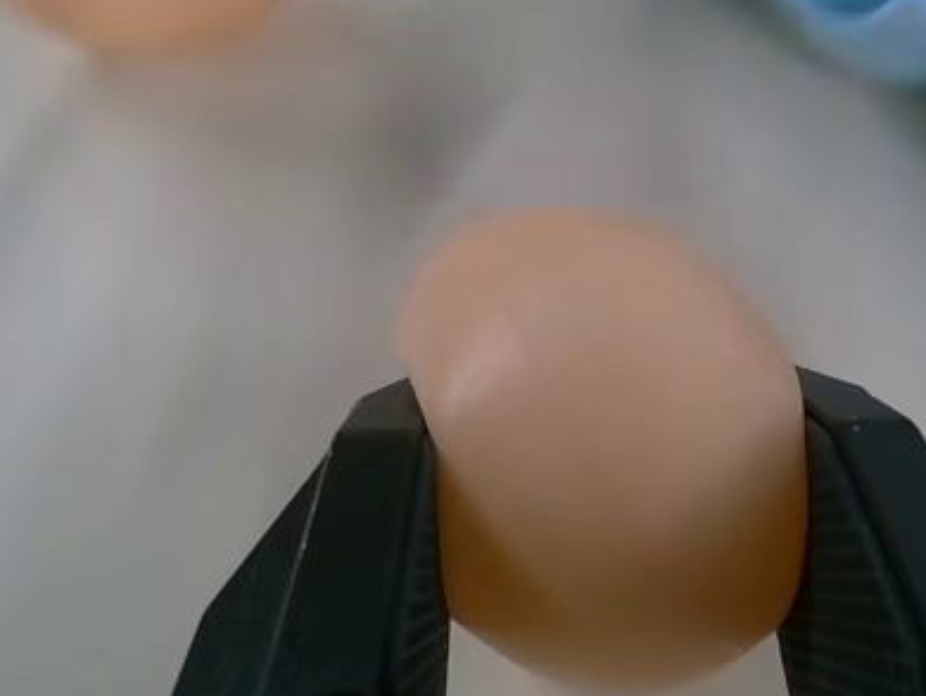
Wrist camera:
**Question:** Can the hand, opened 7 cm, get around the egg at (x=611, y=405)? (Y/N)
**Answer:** Y

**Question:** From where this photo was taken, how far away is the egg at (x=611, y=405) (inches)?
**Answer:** 2.9 in

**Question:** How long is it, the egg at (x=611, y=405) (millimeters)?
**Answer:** 43 mm

